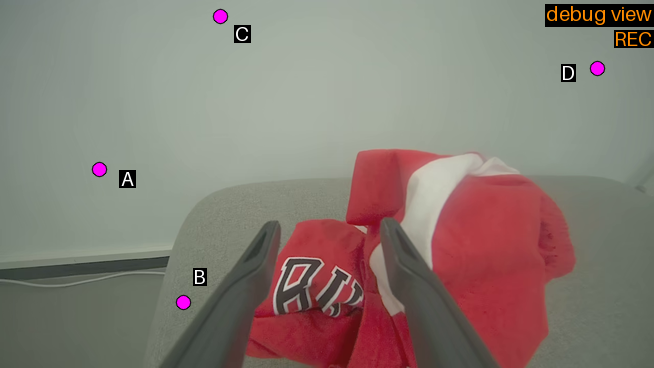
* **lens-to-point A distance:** 19.0 inches.
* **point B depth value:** 9.5 inches.
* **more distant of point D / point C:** Point D.
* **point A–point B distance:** 16.6 inches.
